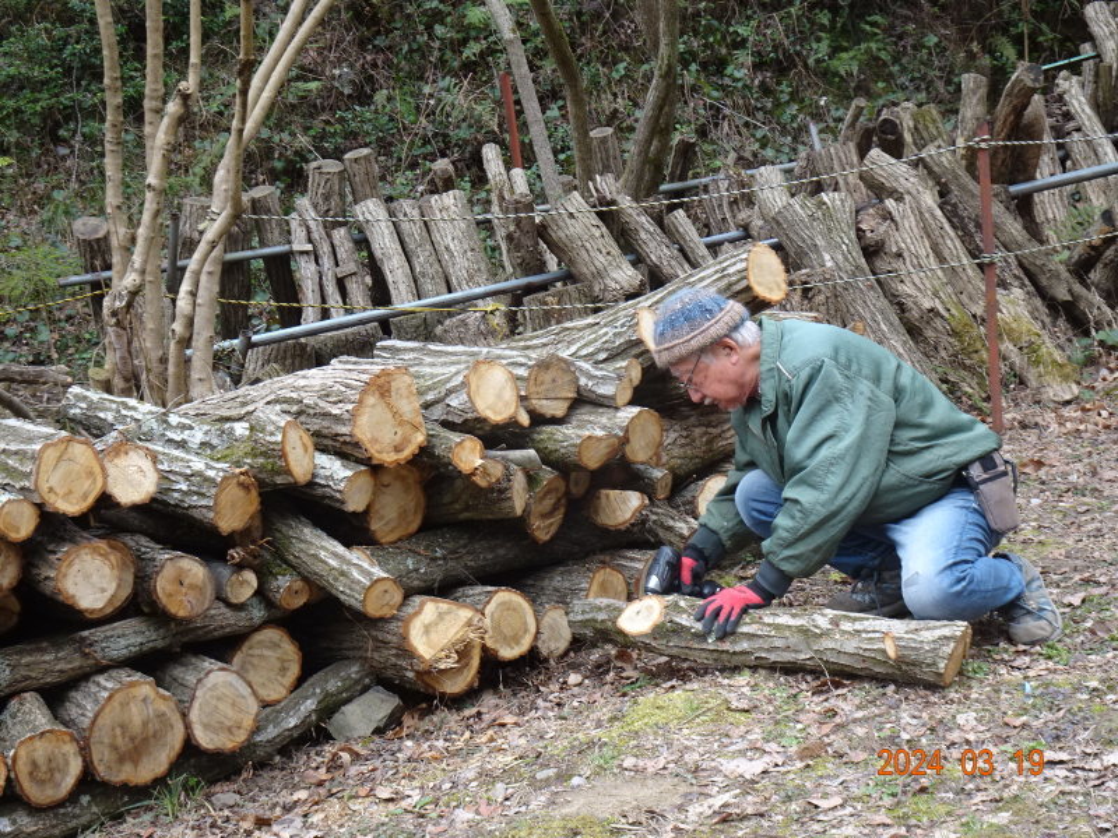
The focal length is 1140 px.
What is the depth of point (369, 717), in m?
4.66
